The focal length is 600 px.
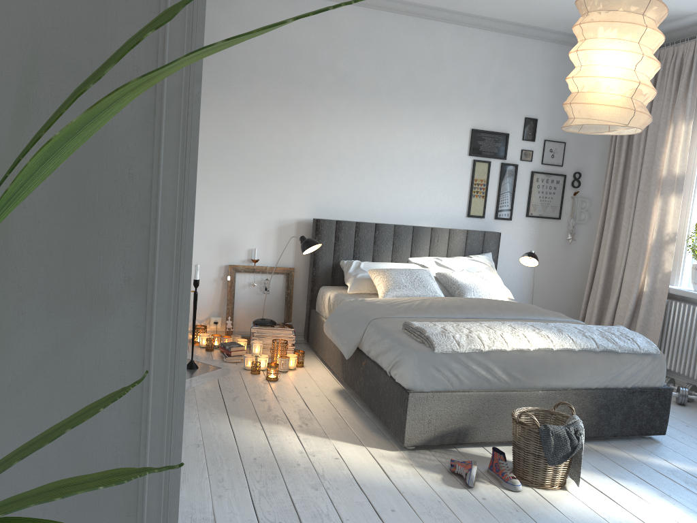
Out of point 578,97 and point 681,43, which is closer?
point 578,97

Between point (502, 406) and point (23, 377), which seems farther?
point (502, 406)

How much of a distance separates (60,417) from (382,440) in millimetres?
2307

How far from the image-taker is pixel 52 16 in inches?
37.2

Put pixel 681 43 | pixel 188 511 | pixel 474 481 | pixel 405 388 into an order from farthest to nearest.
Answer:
pixel 681 43
pixel 405 388
pixel 474 481
pixel 188 511

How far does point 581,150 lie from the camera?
220 inches

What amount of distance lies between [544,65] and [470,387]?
11.5ft

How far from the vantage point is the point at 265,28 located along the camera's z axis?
55 centimetres

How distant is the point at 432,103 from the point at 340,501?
142 inches

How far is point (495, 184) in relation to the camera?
5392 millimetres

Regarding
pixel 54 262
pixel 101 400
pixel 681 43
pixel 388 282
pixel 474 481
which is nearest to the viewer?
pixel 101 400

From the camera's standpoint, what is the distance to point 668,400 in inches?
136

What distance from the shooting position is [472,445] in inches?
125

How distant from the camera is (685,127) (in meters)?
4.61

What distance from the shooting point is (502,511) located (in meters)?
2.52

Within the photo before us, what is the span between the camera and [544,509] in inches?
101

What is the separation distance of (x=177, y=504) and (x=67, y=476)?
20 centimetres

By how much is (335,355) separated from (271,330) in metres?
0.60

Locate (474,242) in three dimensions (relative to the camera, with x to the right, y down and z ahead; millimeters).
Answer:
(1093, -258, 5225)

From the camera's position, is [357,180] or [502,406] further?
[357,180]

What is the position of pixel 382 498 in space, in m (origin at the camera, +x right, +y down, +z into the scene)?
(0.14, 0.95, 2.54)

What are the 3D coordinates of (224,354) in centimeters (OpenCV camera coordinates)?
(-89, 59, 436)

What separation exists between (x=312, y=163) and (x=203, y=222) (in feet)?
3.23
